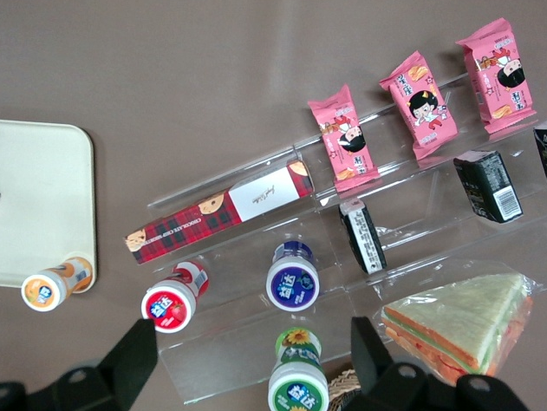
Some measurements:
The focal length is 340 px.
Operator: I want to know how far the green-lidded bottle at [296, 379] is from the sandwich at [460, 319].
[1] 7.6 cm
[2] 15.2 cm
[3] 3.8 cm
Robot: 2
Operator: For this image, is the camera closer to the green-lidded bottle at [296, 379] or not, when compared with pixel [467, 139]?
[1] Yes
[2] No
Robot: 1
Operator: Tell me which of pixel [236, 207] and the sandwich at [460, 319] is more distant from the lens.
[1] the sandwich at [460, 319]
[2] pixel [236, 207]
Robot: 2
Operator: What's the length of the vector from pixel [297, 280] to pixel [296, 362]?
[1] 7.7 cm
[2] 21.5 cm
[3] 15.2 cm
[4] 10.8 cm
Robot: 1
Operator: Could you check if pixel [297, 280] is closer to the camera than 23 cm?
[1] No
[2] Yes
Robot: 1
Operator: Quick one: depth of pixel [458, 329]?
[1] 17.2 cm
[2] 27.6 cm
Robot: 2
Operator: How much distance separates the camera from pixel [417, 56]?
[1] 39.8 cm
[2] 71.2 cm
[3] 127.5 cm
Robot: 1
